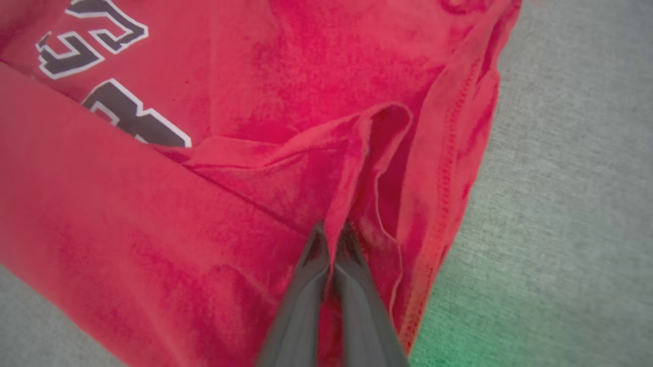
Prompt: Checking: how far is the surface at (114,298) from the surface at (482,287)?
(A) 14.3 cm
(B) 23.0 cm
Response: A

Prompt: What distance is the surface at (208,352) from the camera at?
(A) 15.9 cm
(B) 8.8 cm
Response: B

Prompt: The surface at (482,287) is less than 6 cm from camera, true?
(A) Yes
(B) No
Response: B

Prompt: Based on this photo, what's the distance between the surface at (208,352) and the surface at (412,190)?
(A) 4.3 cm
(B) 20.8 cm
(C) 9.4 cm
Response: C

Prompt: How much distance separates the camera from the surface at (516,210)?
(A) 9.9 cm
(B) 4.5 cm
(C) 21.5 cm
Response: A

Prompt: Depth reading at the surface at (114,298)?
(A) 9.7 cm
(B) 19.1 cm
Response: A

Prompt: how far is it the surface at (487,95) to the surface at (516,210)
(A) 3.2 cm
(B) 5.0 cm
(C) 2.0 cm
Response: B

